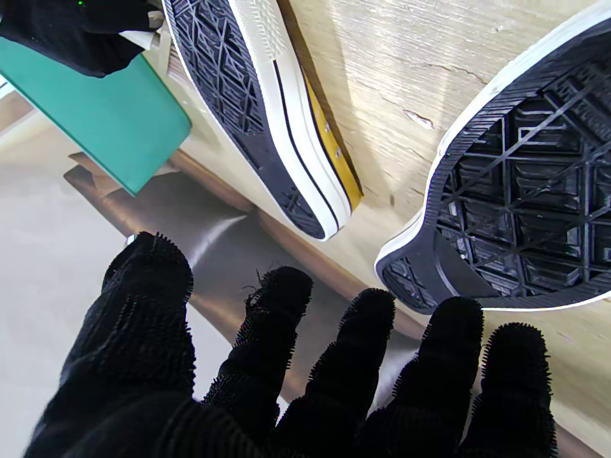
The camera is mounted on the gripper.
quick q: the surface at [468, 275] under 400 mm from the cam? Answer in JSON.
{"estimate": true}
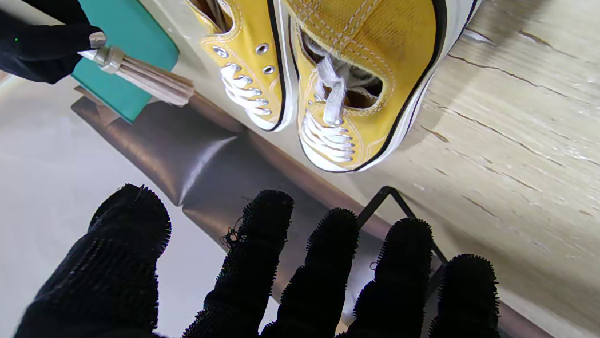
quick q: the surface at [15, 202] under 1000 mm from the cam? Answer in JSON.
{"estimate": true}
